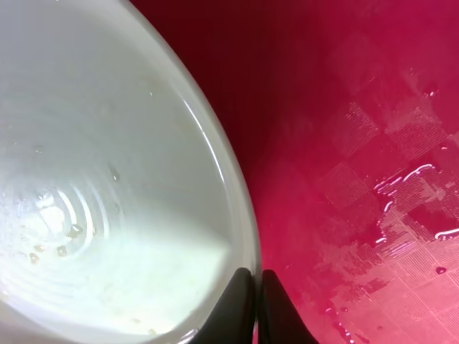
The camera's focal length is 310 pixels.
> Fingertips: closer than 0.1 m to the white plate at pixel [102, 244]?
Yes
